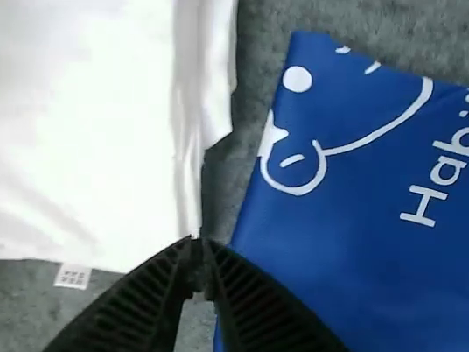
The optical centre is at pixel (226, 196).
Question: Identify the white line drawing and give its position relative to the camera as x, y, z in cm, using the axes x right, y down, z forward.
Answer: (4.1, -1.0, 17.4)

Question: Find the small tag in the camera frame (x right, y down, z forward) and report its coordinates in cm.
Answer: (-7.9, 4.1, 20.4)

